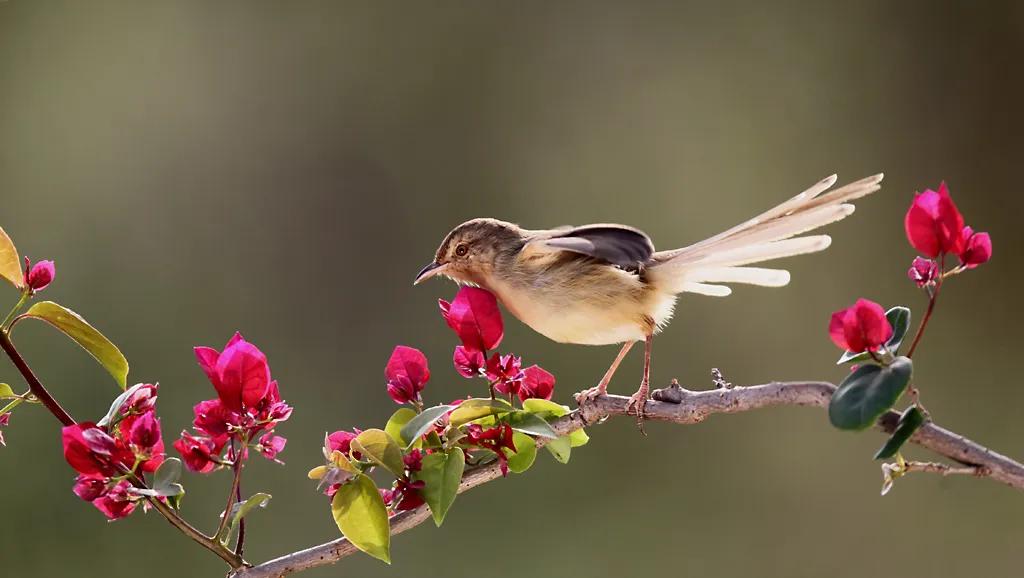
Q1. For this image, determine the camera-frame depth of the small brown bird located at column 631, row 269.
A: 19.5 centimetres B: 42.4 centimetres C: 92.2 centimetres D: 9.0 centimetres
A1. B

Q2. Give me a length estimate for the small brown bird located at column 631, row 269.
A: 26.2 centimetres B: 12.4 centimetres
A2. B

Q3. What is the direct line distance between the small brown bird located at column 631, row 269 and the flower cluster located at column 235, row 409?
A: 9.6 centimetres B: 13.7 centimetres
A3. B

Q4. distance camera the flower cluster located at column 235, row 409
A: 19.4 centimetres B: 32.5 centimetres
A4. B

